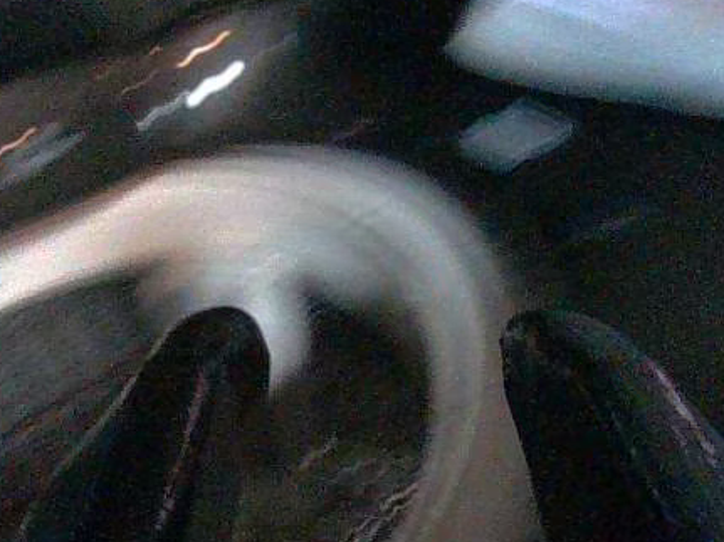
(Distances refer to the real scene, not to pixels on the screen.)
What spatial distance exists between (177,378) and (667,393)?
54 millimetres

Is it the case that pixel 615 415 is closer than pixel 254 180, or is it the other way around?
pixel 615 415

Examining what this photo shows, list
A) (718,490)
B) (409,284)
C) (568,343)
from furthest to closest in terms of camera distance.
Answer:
1. (409,284)
2. (568,343)
3. (718,490)

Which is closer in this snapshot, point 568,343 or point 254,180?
point 568,343

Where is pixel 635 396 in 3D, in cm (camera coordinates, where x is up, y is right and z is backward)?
(-1.3, 2.9, -7.3)

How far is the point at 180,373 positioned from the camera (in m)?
0.079

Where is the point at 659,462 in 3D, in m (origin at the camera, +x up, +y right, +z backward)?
(-0.018, 0.028, -0.066)

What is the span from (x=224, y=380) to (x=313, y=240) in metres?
0.342

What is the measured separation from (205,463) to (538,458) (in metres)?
0.046

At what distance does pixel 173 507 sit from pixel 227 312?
0.037 metres

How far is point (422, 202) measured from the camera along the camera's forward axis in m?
0.388

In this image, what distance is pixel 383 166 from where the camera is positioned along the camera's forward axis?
407 mm

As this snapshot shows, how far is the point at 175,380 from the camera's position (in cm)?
7.8

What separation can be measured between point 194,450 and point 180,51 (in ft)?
1.112

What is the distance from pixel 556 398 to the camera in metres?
0.085

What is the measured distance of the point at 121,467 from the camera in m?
0.066

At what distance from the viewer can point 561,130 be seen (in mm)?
299

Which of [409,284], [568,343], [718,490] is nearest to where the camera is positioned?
[718,490]

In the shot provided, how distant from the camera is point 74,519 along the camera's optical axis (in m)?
0.061

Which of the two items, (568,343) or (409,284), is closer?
(568,343)

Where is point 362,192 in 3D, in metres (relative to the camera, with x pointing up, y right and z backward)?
(0.047, 0.000, -0.413)

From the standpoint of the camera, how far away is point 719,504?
0.062 meters

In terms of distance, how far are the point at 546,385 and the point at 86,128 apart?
34.3 cm
